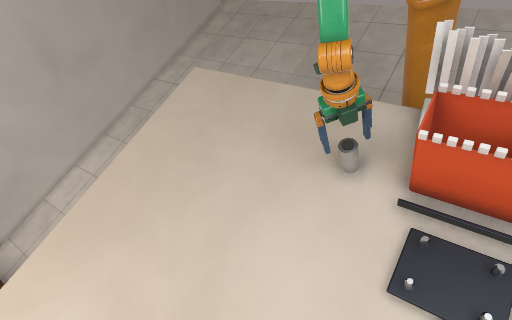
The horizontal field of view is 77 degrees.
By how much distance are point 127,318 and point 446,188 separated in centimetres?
73.2

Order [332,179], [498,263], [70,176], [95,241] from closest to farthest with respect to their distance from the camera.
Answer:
[498,263], [332,179], [95,241], [70,176]

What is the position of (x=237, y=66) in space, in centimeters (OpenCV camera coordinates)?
(-13.7, -69.3, 240.6)

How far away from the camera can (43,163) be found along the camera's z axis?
6.974 ft

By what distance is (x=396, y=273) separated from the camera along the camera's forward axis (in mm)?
610

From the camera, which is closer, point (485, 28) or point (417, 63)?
point (417, 63)

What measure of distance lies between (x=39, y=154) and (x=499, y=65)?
2377 mm

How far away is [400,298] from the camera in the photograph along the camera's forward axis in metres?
0.587

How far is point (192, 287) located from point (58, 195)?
73.58 inches

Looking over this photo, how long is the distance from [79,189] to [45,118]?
0.496 m

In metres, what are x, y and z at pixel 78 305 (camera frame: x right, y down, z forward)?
(-0.431, 0.354, 0.788)

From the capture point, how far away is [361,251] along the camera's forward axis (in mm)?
663

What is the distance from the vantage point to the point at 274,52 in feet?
7.773

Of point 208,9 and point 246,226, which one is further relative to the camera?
point 208,9

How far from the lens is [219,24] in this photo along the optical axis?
9.304 ft

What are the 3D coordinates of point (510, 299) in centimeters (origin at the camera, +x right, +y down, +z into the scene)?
(42.1, 23.1, 53.7)

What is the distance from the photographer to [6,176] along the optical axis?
1.973 m

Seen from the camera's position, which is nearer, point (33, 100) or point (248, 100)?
point (248, 100)

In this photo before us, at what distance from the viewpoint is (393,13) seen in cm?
222.1

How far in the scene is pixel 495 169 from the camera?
52.3 cm

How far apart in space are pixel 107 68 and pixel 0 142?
806 millimetres

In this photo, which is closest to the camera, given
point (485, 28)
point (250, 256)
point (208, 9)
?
point (250, 256)

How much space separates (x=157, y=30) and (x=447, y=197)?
245.9cm
